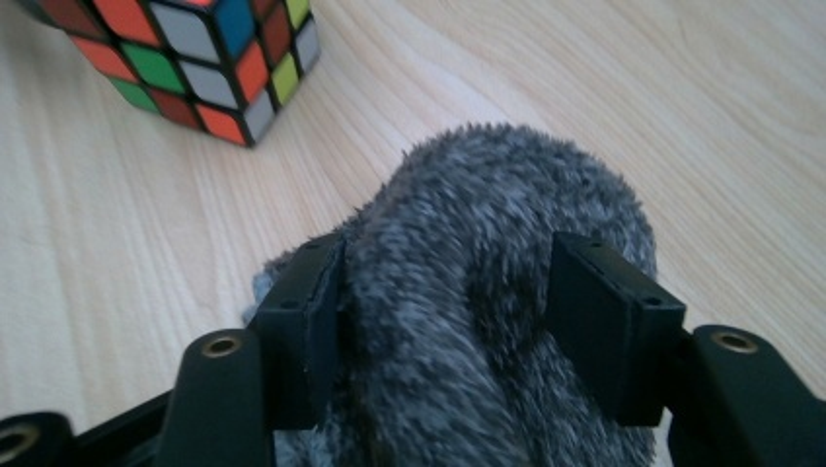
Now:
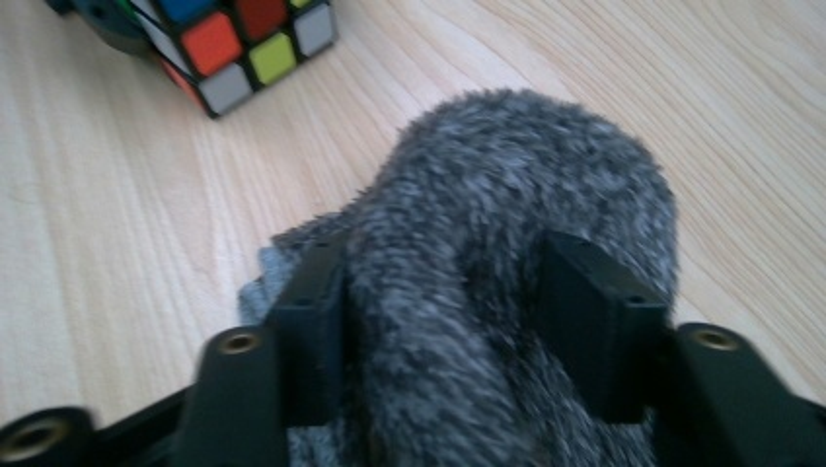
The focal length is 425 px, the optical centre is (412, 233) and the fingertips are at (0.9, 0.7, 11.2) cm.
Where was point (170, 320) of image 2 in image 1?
[174, 354]
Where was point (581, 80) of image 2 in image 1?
[561, 117]
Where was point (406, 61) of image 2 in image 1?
[395, 101]
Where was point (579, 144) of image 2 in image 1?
[575, 176]
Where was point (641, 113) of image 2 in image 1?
[617, 146]
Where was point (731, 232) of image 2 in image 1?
[705, 256]
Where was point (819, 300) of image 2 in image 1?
[788, 317]
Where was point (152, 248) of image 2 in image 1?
[158, 285]
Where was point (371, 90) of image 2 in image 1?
[363, 129]
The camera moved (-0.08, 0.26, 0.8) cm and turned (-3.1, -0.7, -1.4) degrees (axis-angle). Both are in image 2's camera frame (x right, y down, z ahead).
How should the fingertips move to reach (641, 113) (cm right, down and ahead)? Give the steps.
In image 1: (617, 146)
Lens distortion: small
Without the rotation = (617, 146) rotated by (3.1, 0.7, 1.4) degrees = (628, 126)
Parallax in x = 628 - 641 = -13 px
Pixels from centre = 628 - 412 = 216 px
Depth = (focal length * move right - pixels from centre * move ahead) / parallax = (425 * (-0.08) - 216 * 0.8) / (-13) = (-34 - 172.8) / (-13) = -206.8 / (-13) = 15.9 cm
Right of the camera = (x - centre x) * depth / focal length = (641 - 412) * 15.9 / 425 = 8.6 cm
Down from the camera = (y - centre y) * depth / focal length = (113 - 233) * 15.9 / 425 = -4.5 cm
From the fingertips = (right, down, depth) - fingertips = (8.6, -4.5, 15.9) - (0.9, 0.7, 11.2) = (7.7, -5.2, 4.7) cm
Between the fingers? no
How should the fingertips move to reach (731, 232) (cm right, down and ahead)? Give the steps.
In image 1: (705, 256)
Lens distortion: small
Without the rotation = (705, 256) rotated by (3.1, 0.7, 1.4) degrees = (712, 240)
Parallax in x = 712 - 731 = -19 px
Pixels from centre = 712 - 412 = 300 px
Depth = (focal length * move right - pixels from centre * move ahead) / parallax = (425 * (-0.08) - 300 * 0.8) / (-19) = (-34 - 240) / (-19) = -274 / (-19) = 14.4 cm
Right of the camera = (x - centre x) * depth / focal length = (731 - 412) * 14.4 / 425 = 10.8 cm
Down from the camera = (y - centre y) * depth / focal length = (232 - 233) * 14.4 / 425 = 0.0 cm
From the fingertips = (right, down, depth) - fingertips = (10.8, 0.0, 14.4) - (0.9, 0.7, 11.2) = (9.9, -0.7, 3.2) cm
Between the fingers? no
